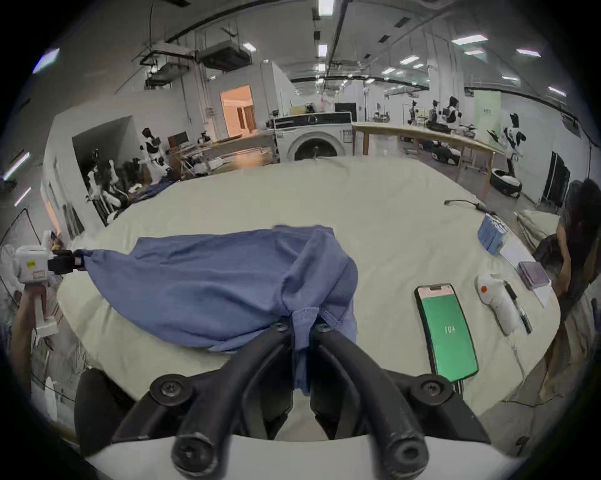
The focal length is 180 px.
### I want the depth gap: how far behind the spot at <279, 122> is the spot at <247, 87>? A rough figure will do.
approximately 319 centimetres

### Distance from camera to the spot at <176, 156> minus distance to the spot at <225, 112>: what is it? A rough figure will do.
approximately -142 centimetres

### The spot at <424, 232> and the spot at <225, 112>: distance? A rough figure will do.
approximately 702 centimetres

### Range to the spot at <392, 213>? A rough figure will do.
approximately 42 centimetres

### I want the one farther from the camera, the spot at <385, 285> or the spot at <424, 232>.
the spot at <424, 232>

